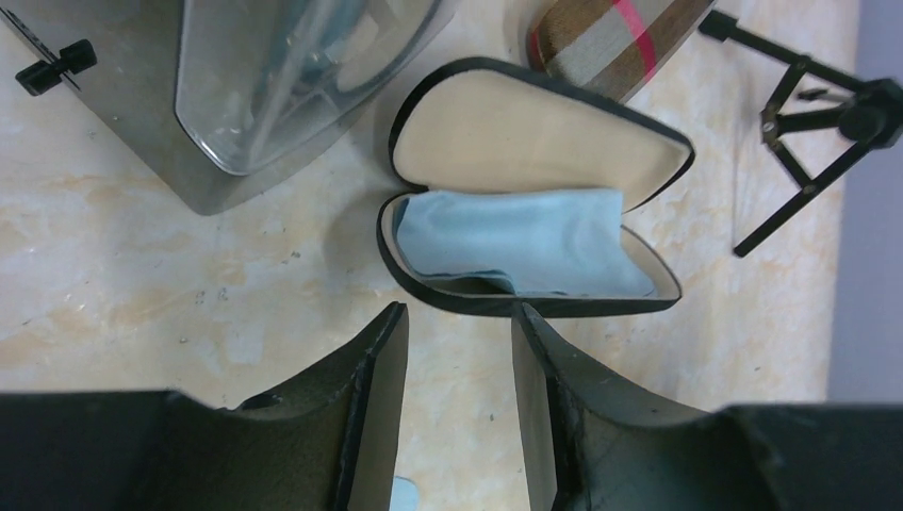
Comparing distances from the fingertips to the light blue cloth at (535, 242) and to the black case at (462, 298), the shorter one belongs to the black case.
